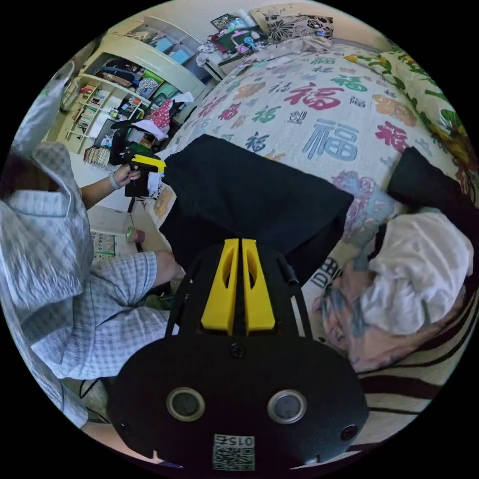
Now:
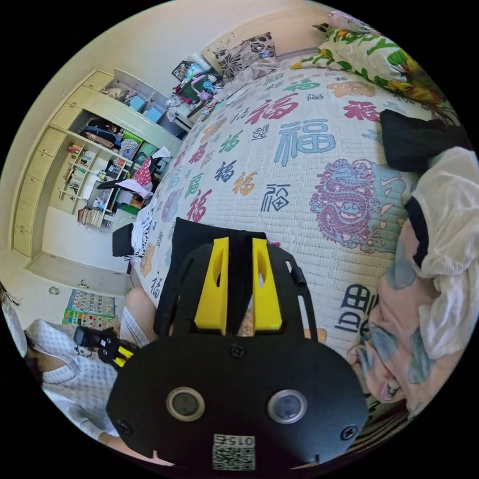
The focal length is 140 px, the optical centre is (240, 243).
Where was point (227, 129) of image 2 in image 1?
[265, 98]
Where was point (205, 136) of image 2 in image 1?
[239, 96]
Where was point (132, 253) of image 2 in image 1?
[147, 194]
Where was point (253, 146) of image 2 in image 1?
[287, 128]
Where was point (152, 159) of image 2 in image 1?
[174, 103]
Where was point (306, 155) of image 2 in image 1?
[329, 157]
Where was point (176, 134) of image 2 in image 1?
[201, 78]
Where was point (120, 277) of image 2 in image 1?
[121, 215]
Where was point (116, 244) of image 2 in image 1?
[130, 184]
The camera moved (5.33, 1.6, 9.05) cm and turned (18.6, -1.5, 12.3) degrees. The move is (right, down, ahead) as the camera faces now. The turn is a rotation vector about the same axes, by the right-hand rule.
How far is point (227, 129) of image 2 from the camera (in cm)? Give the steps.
Same point in image 1: (265, 98)
Lens distortion: too large to triangulate
Depth ~ 46.3 cm
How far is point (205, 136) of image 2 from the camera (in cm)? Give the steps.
Same point in image 1: (239, 96)
Lens distortion: too large to triangulate
Depth ~ 59.6 cm
